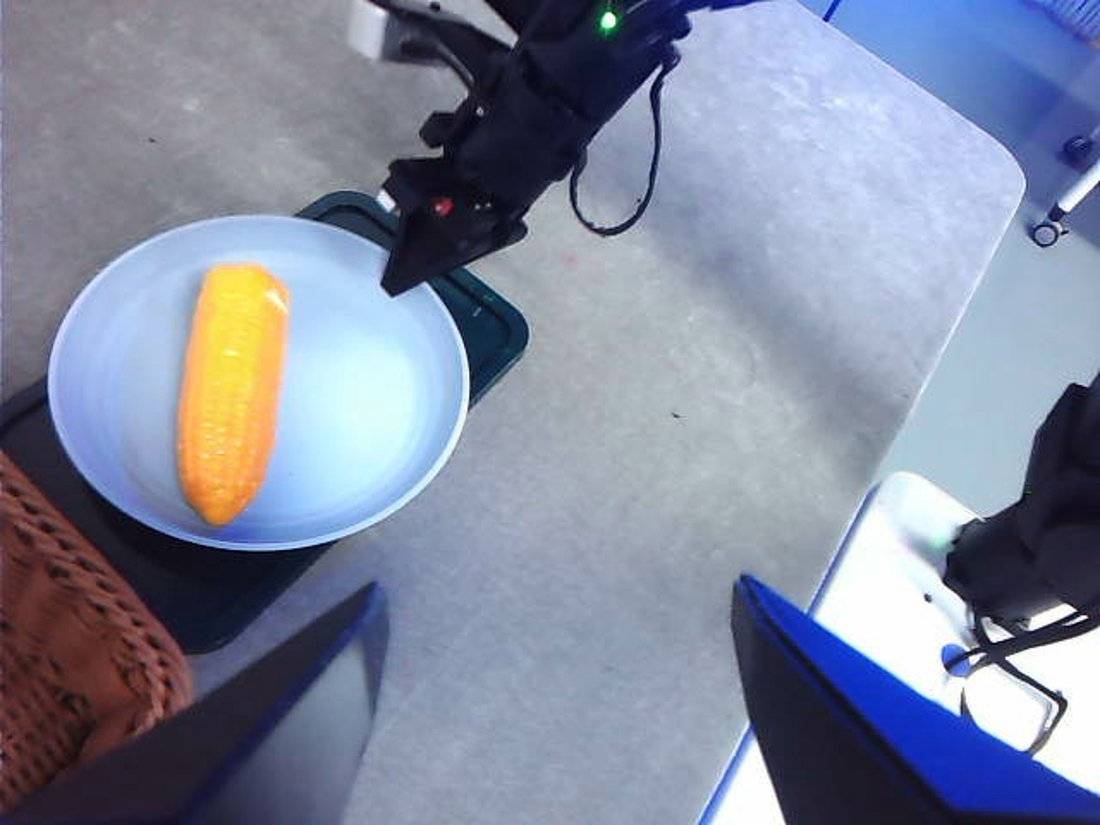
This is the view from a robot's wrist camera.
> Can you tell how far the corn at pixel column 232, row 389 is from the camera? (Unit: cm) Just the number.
38.4
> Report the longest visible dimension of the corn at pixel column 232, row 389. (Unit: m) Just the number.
0.141
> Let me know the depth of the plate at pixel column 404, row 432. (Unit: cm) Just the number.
44.0
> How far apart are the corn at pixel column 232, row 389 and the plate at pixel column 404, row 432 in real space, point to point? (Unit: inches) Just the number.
3.7
